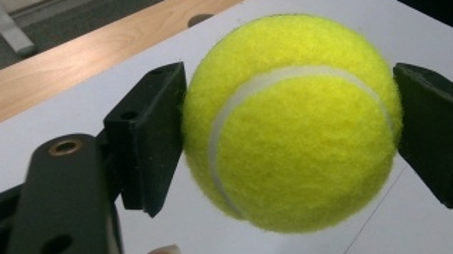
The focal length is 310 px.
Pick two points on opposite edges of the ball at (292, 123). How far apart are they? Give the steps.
True size ≈ 6.7 cm
Edges: (183, 123), (400, 123)
Size in pixels = 400 − 183 = 217 px
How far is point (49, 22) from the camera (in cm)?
148.3
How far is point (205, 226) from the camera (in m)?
0.242
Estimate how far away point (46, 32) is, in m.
1.430
